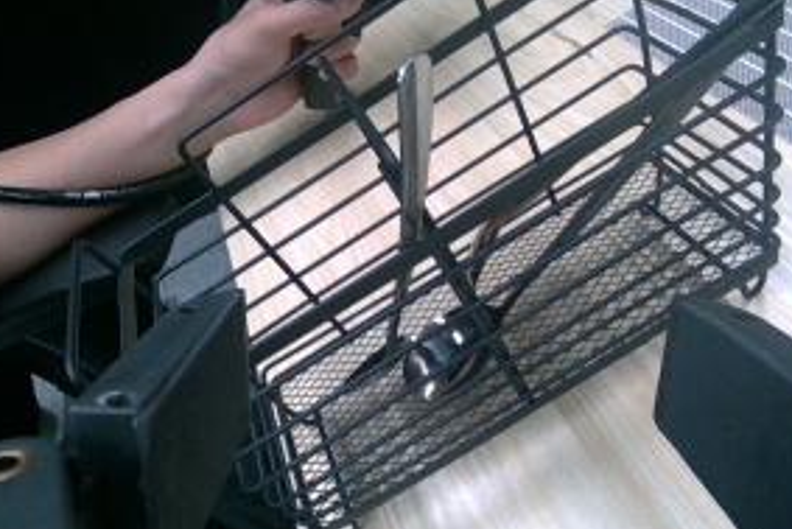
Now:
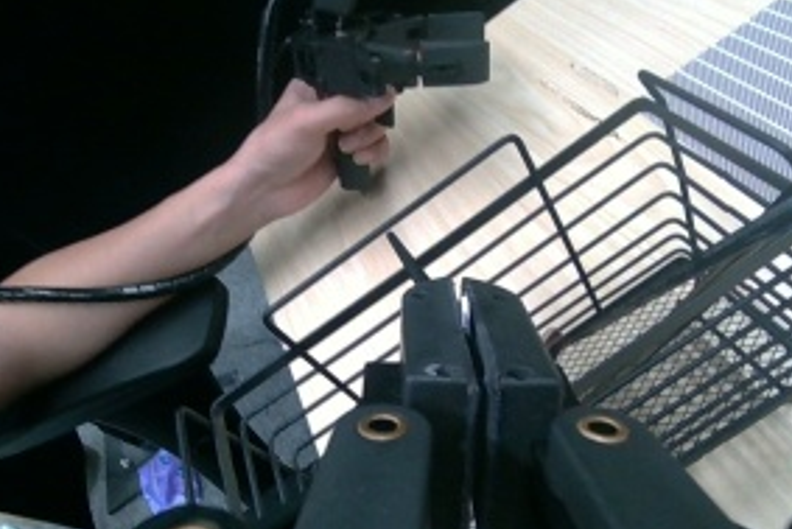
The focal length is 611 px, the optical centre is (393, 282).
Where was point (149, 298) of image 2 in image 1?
[94, 205]
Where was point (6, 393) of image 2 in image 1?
out of view
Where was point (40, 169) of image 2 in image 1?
[9, 114]
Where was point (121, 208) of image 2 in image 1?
hidden
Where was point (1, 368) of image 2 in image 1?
out of view
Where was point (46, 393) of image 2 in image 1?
out of view
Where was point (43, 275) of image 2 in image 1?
out of view
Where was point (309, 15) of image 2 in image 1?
out of view
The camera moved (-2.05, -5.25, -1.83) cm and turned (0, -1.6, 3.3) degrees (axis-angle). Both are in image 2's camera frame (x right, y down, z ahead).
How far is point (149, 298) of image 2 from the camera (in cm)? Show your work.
In image 1: (94, 205)
Lens distortion: small
Without the rotation = (94, 205) rotated by (0, 1.6, -3.3) degrees = (111, 223)
Parallax in y = 223 − 298 = -75 px
Pixels from centre = 223 − 282 = -59 px
Depth = (focal length × move down − pixels from centre × move ahead) / parallax = (611 × (-5.25) − (-59) × (-1.83)) / (-75) = (-3207.75 − 107.97) / (-75) = -3315.72 / (-75) = 44.2 cm
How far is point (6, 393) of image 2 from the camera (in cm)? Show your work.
In image 1: out of view, so can't triangulate
Estimated depth ≈ 44.4 cm
